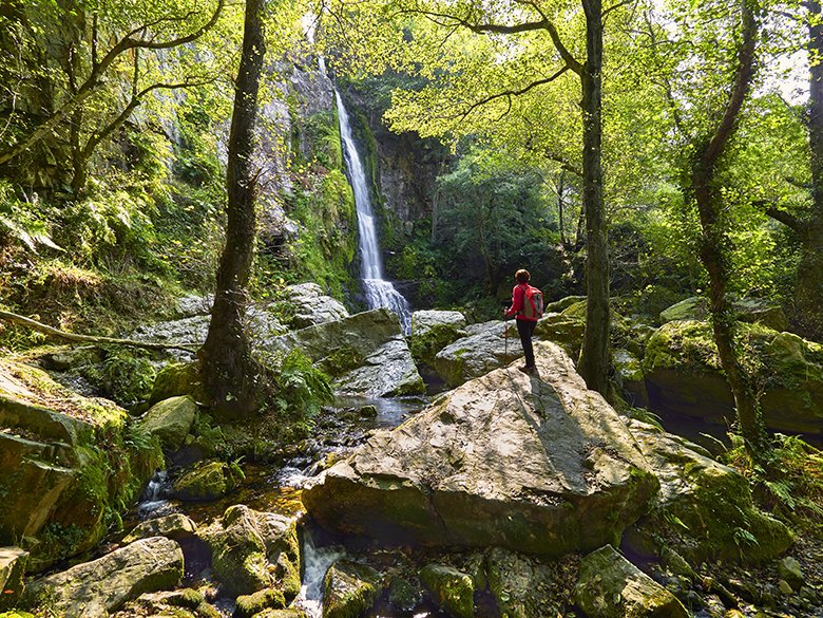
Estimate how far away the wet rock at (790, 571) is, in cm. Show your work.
Edge pixels: (792, 557), (792, 588)
Actual size: about 32.1 cm
Apparent size = 588 - 557 = 31 px
Focal length: about 380 px
Distance = focal length * actual size / apparent size = 380 * 32.1 / 31 = 393.5 cm
